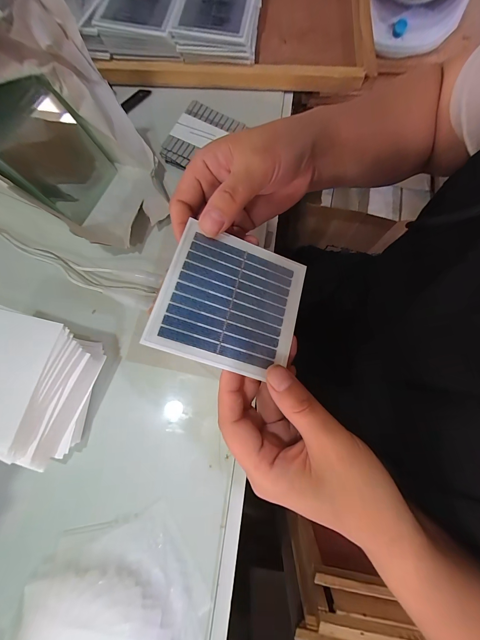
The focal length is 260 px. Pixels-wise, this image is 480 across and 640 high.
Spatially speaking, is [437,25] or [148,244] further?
[437,25]

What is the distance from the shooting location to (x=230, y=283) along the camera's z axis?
18.4cm

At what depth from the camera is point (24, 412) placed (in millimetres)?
200

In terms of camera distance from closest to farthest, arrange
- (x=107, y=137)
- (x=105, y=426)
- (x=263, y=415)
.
(x=263, y=415), (x=105, y=426), (x=107, y=137)

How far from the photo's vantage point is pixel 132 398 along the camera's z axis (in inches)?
10.50

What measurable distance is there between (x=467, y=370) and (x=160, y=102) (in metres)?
0.48

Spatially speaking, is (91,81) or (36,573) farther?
(91,81)

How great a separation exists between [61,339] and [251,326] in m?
0.16

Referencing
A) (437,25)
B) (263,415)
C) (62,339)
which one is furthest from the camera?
(437,25)

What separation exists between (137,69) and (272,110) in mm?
194

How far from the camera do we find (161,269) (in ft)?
1.00

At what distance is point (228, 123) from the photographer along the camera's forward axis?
33.4cm

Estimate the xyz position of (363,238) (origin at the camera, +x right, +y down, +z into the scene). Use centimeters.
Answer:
(35.8, -23.7, 75.8)

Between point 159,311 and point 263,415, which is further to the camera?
point 263,415

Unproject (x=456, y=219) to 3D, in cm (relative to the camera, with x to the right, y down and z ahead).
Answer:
(14.3, -6.7, 17.3)

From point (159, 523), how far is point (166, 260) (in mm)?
267

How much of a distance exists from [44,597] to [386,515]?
27.4 centimetres

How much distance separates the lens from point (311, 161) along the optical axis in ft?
0.68

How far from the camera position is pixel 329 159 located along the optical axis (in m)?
0.22

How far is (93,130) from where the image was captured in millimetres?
299

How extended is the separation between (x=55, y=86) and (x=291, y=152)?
25.8 cm

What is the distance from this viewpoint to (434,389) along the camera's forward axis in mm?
171

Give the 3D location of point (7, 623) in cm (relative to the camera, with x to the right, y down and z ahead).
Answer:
(-19.1, 24.9, 21.5)
